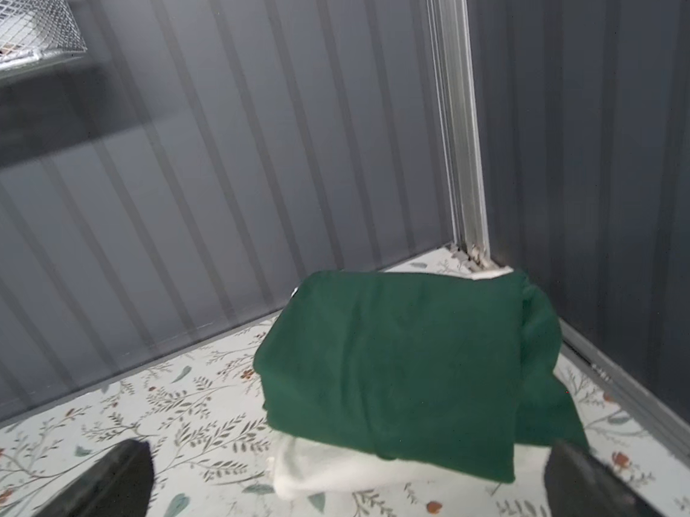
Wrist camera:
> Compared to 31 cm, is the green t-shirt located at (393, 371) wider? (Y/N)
N.
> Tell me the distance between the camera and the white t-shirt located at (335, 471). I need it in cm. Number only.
32.3
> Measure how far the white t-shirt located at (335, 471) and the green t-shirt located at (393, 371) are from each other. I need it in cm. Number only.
8.6
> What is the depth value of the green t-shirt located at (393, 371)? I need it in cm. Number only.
33.2
